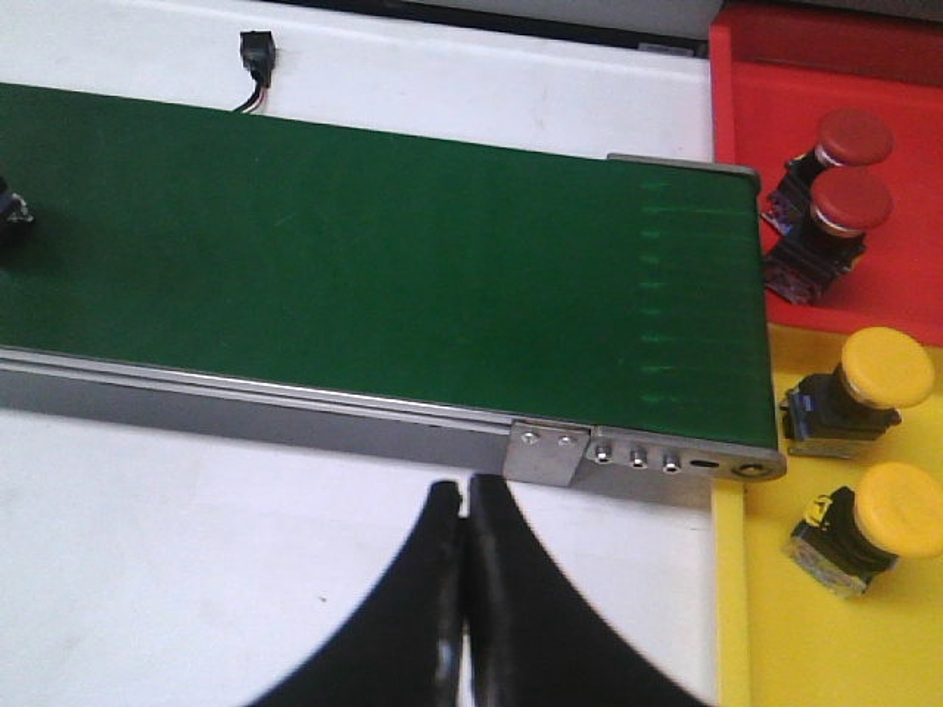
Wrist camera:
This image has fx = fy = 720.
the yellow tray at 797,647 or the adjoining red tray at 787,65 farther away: The adjoining red tray
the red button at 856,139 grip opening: 3.7 cm
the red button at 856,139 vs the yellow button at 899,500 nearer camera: The yellow button
